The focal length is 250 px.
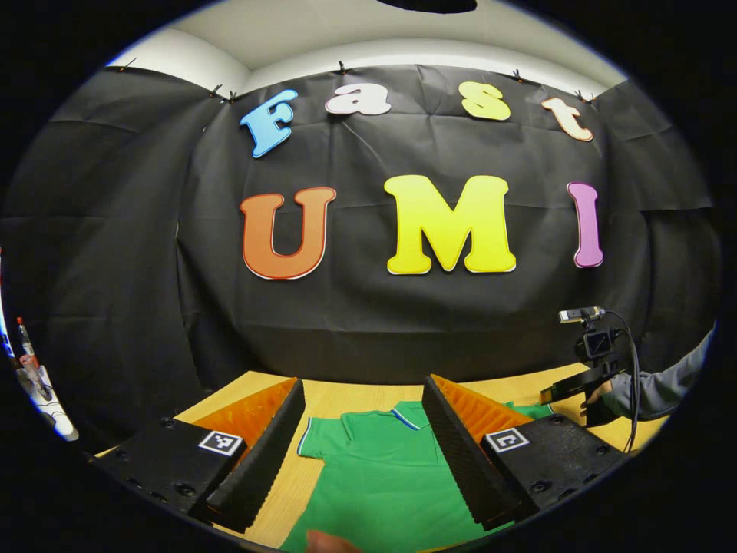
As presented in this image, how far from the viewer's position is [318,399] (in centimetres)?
51.2

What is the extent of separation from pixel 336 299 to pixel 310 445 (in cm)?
40.5

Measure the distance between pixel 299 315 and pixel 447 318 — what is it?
0.388 meters

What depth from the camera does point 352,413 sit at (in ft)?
1.422

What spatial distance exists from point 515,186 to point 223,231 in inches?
35.55

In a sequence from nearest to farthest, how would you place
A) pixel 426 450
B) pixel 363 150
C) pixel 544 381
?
pixel 426 450
pixel 544 381
pixel 363 150

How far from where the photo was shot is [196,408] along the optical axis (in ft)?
1.220

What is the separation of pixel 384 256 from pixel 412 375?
1.205ft

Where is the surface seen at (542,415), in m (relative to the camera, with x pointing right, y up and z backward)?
(0.352, -0.314, -0.323)

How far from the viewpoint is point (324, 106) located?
68.4 centimetres

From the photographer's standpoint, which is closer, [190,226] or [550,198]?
[550,198]

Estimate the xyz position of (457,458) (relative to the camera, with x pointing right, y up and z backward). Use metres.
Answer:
(0.038, -0.087, -0.071)

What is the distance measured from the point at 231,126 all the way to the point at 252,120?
0.103 metres

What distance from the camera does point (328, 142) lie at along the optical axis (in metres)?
0.677

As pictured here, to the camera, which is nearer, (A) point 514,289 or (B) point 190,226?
(A) point 514,289

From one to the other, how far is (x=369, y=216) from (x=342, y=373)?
1.613ft

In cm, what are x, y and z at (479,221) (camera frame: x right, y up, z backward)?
(28.7, 16.2, -57.7)

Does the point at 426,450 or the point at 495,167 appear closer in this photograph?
the point at 426,450

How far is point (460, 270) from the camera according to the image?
578 mm

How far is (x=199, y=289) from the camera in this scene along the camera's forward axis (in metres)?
0.664

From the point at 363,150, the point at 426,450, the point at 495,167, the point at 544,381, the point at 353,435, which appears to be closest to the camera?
the point at 426,450

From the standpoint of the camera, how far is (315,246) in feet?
2.139

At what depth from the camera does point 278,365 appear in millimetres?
661
